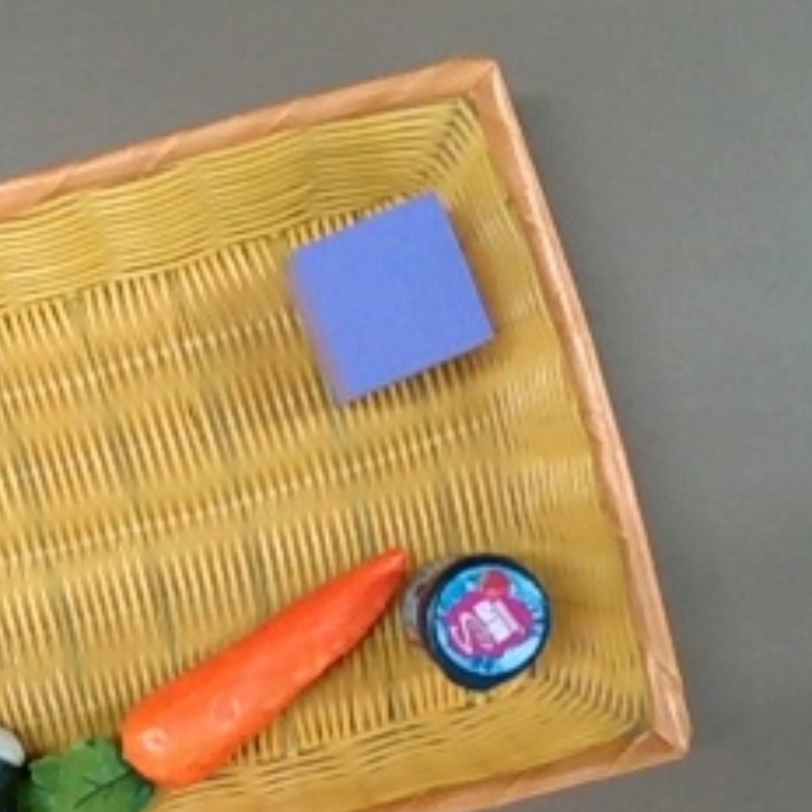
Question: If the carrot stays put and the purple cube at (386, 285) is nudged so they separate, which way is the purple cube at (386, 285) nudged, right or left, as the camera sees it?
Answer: right

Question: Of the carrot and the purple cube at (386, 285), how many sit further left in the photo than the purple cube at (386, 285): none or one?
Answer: one

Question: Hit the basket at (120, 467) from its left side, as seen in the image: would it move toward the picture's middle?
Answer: yes

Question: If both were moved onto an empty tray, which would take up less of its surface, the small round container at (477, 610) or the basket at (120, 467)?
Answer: the small round container

